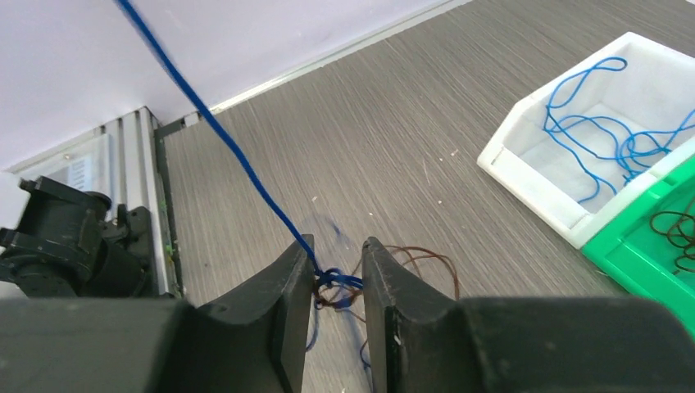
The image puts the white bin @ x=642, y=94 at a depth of 343 mm.
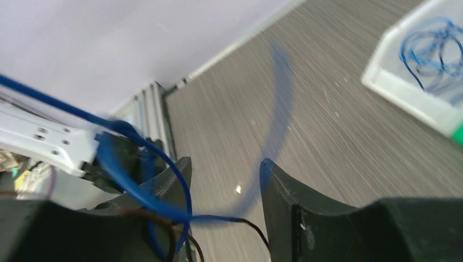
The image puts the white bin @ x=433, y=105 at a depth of 255 mm.
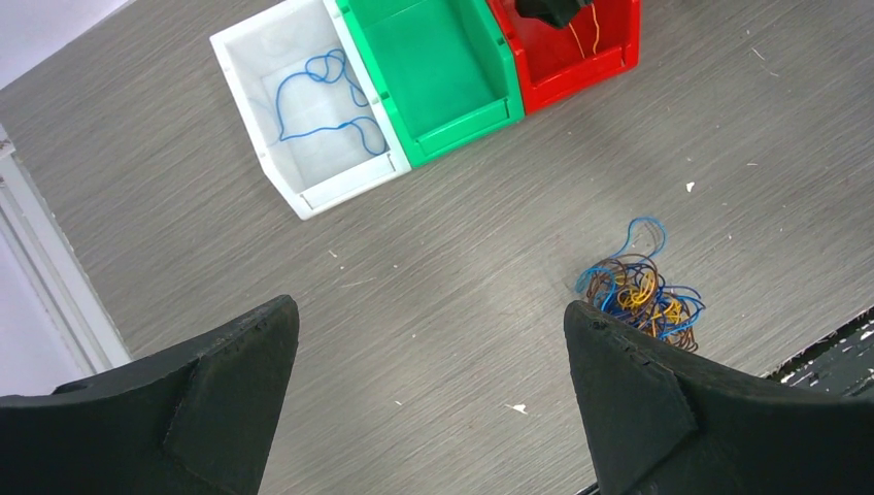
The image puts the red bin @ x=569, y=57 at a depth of 460 mm.
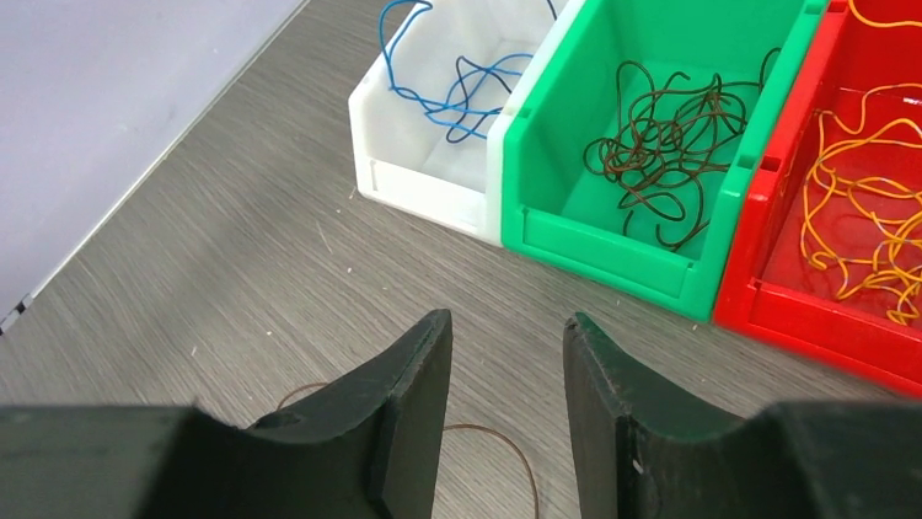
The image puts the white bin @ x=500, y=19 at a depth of 400 mm.
